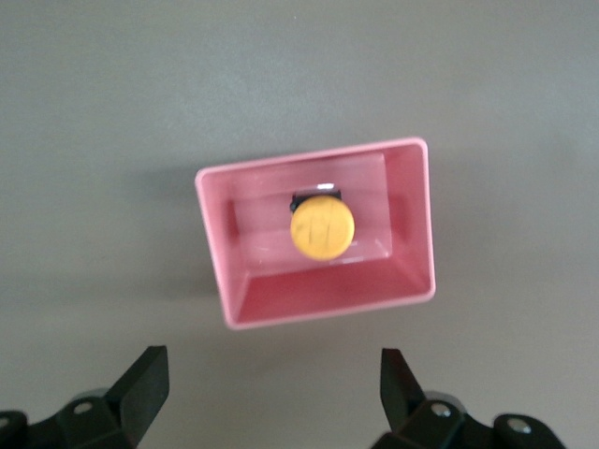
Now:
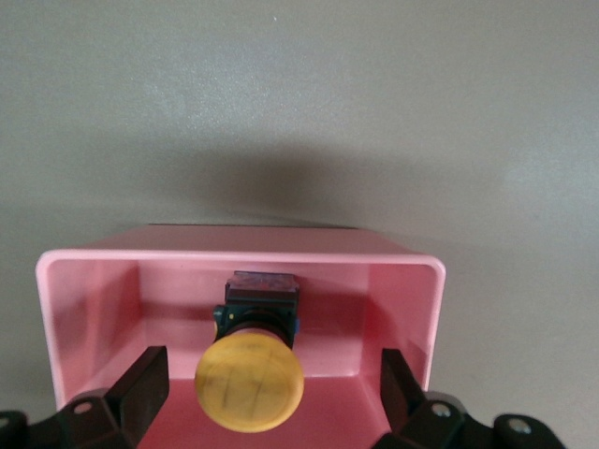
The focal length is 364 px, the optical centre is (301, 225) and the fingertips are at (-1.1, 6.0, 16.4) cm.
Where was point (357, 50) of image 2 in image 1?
[351, 26]
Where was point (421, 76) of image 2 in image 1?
[398, 35]
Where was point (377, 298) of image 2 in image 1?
[394, 191]
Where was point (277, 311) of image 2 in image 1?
[329, 193]
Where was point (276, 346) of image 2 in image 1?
[334, 200]
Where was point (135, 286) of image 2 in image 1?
[233, 211]
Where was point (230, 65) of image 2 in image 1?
[271, 53]
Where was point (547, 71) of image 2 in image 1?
[486, 14]
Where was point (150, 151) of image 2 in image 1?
[228, 119]
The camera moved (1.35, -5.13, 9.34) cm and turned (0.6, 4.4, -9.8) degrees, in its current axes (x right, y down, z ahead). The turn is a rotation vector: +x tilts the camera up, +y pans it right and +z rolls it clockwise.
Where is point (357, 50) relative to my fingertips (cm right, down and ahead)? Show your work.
Match in image 1: (351, 26)
Lens distortion: small
Corrected for the turn = (351, 26) rotated by (-0.6, -4.4, 9.8) degrees = (355, 42)
Shift in y = 42 - 50 = -8 px, too small to triangulate
Estimated depth ~ 18.0 cm
Right of the camera = (x - centre x) * depth / focal length = (357 - 301) * 18.0 / 364 = 2.8 cm
Down from the camera = (y - centre y) * depth / focal length = (50 - 225) * 18.0 / 364 = -8.7 cm
From the fingertips = (right, down, depth) - fingertips = (2.8, -8.7, 18.0) - (-1.1, 6.0, 16.4) = (3.9, -14.7, 1.6) cm
Is that point where the fingertips would close? no
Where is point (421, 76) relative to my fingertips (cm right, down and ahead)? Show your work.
Match in image 1: (398, 35)
Lens distortion: small
Corrected for the turn = (398, 35) rotated by (-0.6, -4.4, 9.8) degrees = (398, 60)
Shift in x = 398 - 421 = -23 px
Pixels from centre = 398 - 301 = 97 px
Depth = (focal length * move right - pixels from centre * move ahead) / shift = (364 * 1.35 - 97 * 9.34) / (-23) = (491.4 - 905.98) / (-23) = -414.58 / (-23) = 18.0 cm
Right of the camera = (x - centre x) * depth / focal length = (421 - 301) * 18.0 / 364 = 5.9 cm
Down from the camera = (y - centre y) * depth / focal length = (76 - 225) * 18.0 / 364 = -7.4 cm
From the fingertips = (right, down, depth) - fingertips = (5.9, -7.4, 18.0) - (-1.1, 6.0, 16.4) = (7.0, -13.4, 1.6) cm
Is that point where the fingertips would close? no
